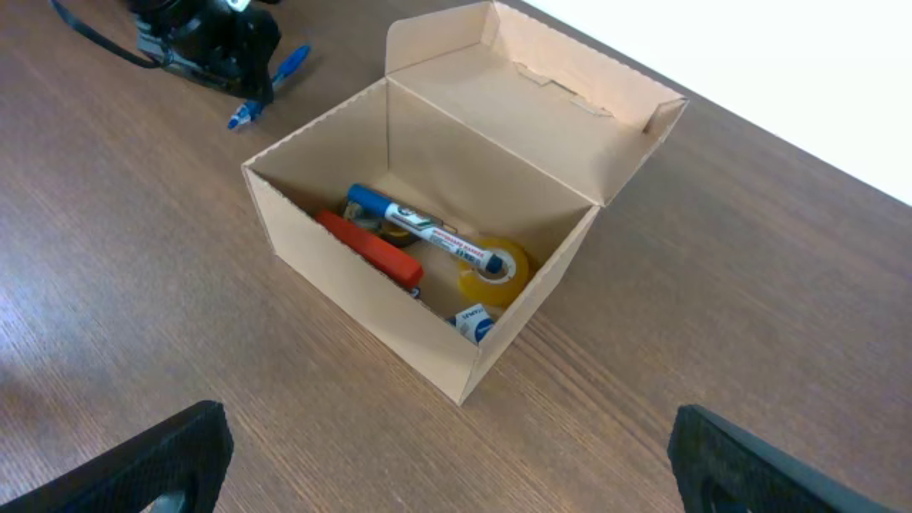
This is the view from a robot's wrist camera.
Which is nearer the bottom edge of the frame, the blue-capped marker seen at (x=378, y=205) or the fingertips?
the fingertips
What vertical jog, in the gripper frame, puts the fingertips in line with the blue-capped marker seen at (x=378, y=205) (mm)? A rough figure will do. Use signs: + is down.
47
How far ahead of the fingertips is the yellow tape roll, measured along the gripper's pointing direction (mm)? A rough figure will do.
242
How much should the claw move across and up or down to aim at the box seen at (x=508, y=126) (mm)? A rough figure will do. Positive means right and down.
(40, -16)
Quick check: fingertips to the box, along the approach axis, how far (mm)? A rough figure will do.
281
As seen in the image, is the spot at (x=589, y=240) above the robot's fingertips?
yes
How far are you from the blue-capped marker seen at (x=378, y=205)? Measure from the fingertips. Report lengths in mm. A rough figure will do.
292
